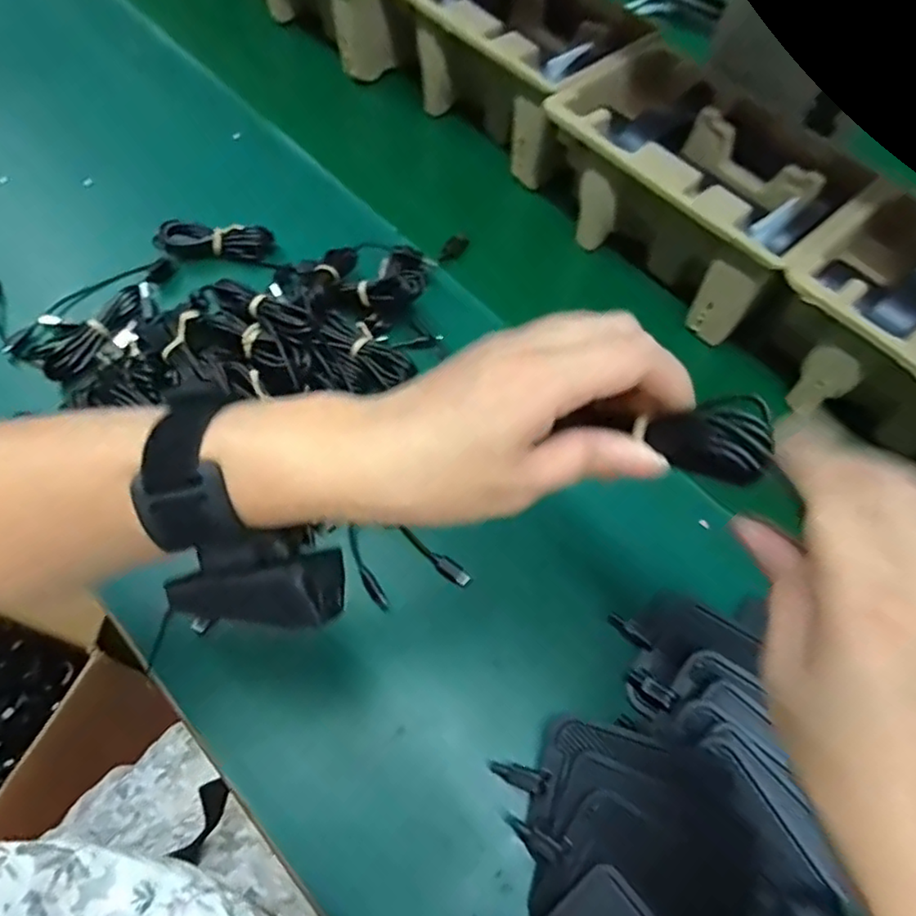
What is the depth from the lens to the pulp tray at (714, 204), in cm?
51.8
